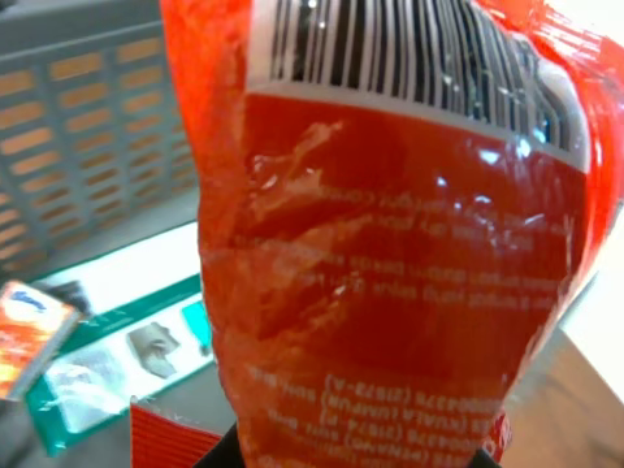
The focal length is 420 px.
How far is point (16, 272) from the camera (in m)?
0.343
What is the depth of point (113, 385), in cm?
34.4
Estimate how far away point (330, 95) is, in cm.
5.4
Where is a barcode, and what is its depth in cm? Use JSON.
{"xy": [420, 53], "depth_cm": 5.4}
